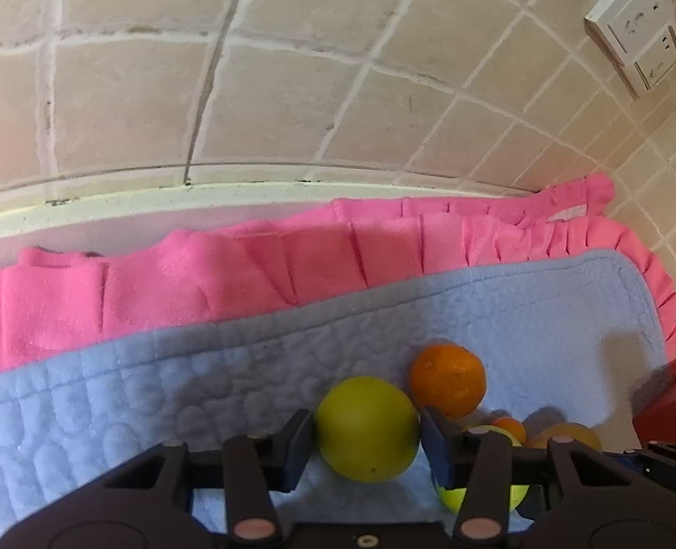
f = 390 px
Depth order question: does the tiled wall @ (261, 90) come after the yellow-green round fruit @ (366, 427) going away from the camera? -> Yes
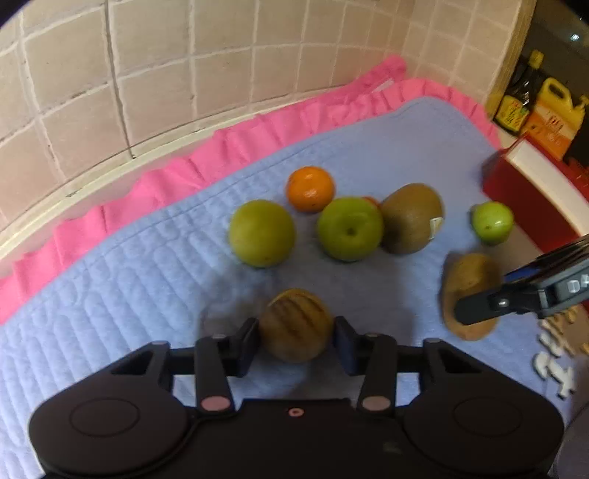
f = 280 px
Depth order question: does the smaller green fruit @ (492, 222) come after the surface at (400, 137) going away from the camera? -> No
